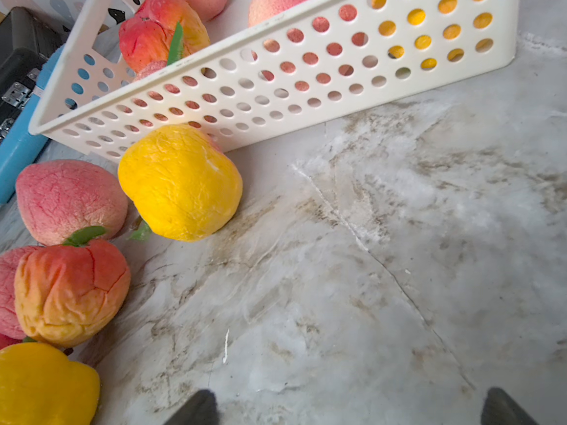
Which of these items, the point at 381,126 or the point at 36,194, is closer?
the point at 381,126

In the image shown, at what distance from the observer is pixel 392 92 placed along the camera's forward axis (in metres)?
0.195

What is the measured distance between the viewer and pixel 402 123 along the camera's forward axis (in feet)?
0.642

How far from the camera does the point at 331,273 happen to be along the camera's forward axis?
0.187m

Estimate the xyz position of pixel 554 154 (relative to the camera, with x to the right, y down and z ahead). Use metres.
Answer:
(0.132, -0.027, 0.138)

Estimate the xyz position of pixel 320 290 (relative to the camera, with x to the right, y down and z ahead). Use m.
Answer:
(0.023, 0.042, 0.187)

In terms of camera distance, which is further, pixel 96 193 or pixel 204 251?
pixel 96 193

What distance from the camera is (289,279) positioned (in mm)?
202

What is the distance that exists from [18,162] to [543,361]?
562 millimetres

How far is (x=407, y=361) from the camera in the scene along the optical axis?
14.6 centimetres

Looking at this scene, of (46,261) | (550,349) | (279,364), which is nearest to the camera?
(550,349)

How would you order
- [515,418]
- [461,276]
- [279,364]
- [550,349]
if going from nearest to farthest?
[515,418] → [550,349] → [461,276] → [279,364]

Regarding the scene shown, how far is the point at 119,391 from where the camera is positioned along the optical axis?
0.820ft

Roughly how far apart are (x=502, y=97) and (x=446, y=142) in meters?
0.037

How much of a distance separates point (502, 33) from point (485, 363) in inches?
5.87

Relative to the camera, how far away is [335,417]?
15.7 centimetres

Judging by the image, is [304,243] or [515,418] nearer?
[515,418]

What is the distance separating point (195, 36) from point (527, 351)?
0.324 metres

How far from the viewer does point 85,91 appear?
1.020 feet

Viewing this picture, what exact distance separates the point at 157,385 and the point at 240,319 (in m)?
0.071

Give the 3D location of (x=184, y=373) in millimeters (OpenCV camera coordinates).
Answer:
(-59, 95, 223)

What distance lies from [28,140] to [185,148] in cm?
35.8

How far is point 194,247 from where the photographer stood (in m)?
0.261
